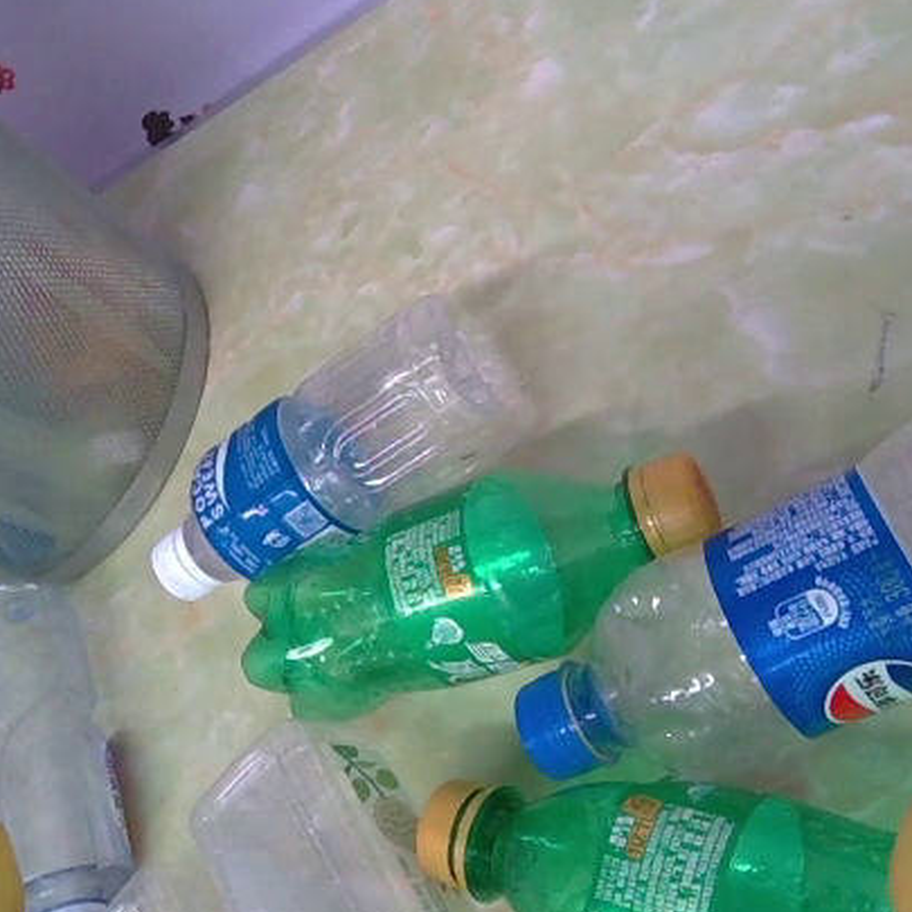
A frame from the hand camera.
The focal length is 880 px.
Would you be wrong to say the yellow-capped green bottle near (723, 906) is in neither the centre nor the right of the picture?
=> yes
Turning the image 90 degrees counterclockwise, in which half would the yellow-capped green bottle near (723, 906) land, bottom or top?
=> top
If only the left half of the picture were blacked out, would the Pepsi-labelled bottle near (836, 602) be mostly blacked out too?
=> no
Which of the gripper's sides, left or right, faces away from the Pepsi-labelled bottle near (836, 602) from the wrist camera's view?
=> left
